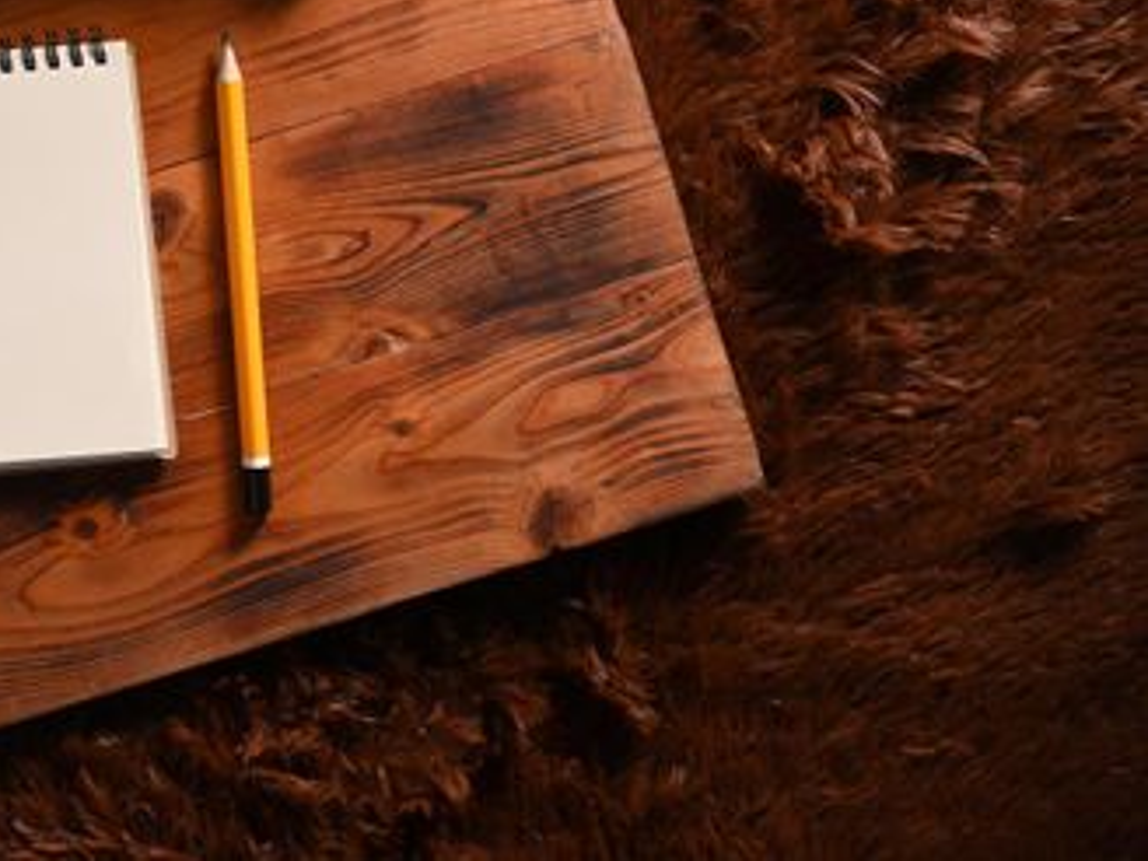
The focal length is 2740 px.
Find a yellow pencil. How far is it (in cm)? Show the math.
Position in the image: (243, 285)
Edges: (225, 33), (260, 516)
Span in the image = sqrt((260 - 225)^2 + (516 - 33)^2) = 484 px
Physical span ≈ 18.3 cm
Distance from the camera = focal length * physical span / span in the image = 2740 * 18.3 / 484 = 103.6 cm
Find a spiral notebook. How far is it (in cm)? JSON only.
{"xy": [5, 260], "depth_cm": 103.2}
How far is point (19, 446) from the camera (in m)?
1.030
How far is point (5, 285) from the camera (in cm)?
103.2
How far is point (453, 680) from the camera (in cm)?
117.9
